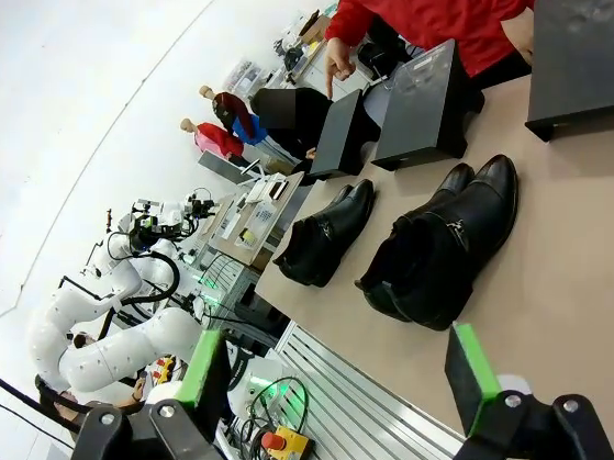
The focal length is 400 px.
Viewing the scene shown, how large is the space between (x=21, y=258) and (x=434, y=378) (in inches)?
190.72

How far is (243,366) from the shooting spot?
1.031m

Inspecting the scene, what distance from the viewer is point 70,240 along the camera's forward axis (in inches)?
160.24

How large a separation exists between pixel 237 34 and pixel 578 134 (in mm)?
4984

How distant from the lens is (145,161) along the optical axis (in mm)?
4391

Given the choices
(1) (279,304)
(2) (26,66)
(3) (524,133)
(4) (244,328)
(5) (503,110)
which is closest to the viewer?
(3) (524,133)

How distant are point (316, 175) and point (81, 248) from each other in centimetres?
401.5

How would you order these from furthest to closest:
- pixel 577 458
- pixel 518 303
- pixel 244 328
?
pixel 244 328 > pixel 518 303 > pixel 577 458

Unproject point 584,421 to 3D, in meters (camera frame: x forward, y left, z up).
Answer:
(0.085, -0.080, -0.056)

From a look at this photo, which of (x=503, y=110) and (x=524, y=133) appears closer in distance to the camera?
(x=524, y=133)

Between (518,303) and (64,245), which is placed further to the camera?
(64,245)

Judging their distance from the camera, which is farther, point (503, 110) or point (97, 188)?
point (97, 188)

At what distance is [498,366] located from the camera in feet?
1.275

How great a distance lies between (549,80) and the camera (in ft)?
1.431

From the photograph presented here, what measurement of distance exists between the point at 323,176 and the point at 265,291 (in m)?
0.389

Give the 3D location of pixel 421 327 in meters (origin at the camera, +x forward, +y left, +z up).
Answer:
(0.535, -0.160, -0.138)

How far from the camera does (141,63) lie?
423.3cm

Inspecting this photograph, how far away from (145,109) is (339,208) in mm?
4214

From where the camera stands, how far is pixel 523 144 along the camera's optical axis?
0.541 metres

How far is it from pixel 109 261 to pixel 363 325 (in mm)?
864

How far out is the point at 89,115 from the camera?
13.291ft

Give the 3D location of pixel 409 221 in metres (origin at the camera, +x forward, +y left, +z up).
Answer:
(0.510, -0.134, 0.011)

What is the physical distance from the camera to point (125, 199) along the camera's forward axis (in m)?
4.326
